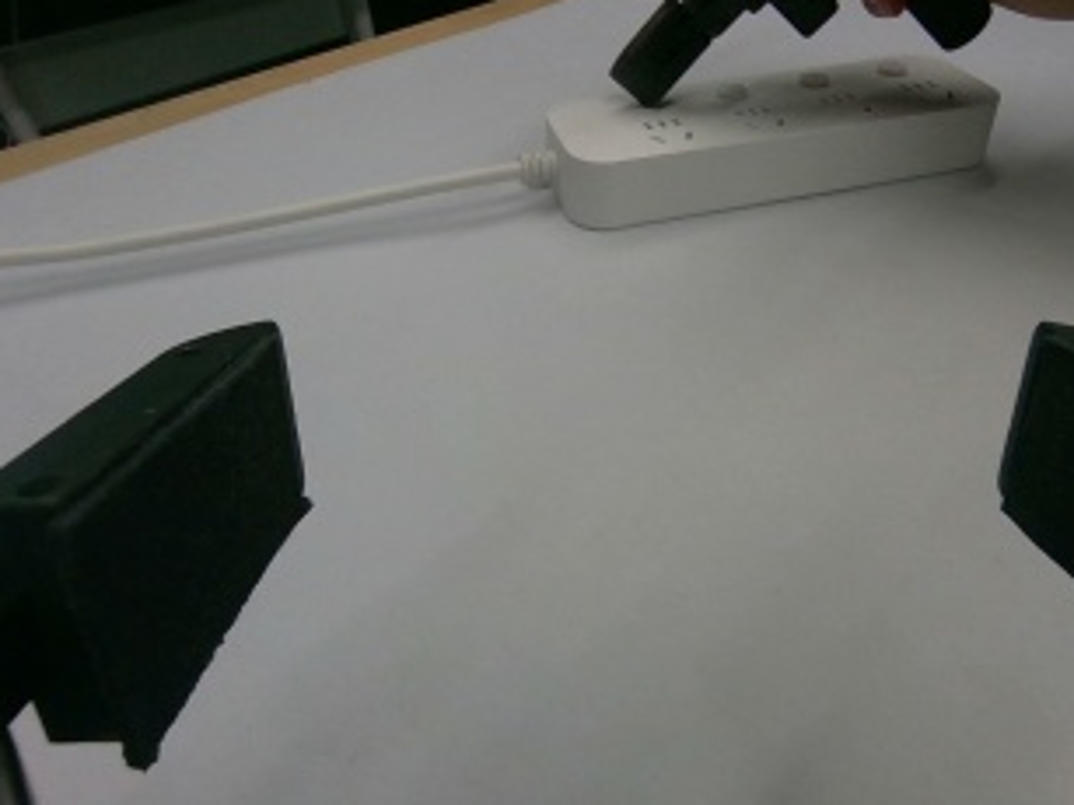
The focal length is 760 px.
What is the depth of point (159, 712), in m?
0.070
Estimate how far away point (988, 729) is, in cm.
16.2
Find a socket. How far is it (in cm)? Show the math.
Position in the image: (750, 141)
Opposite edges: (559, 169), (996, 108)
Size in the image = √((996 − 559)² + (169 − 108)²) = 441 px
Real size ≈ 19.7 cm
Depth = focal length × real size / size in the image = 760 × 19.7 / 441 = 34.0 cm
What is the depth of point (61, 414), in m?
0.248
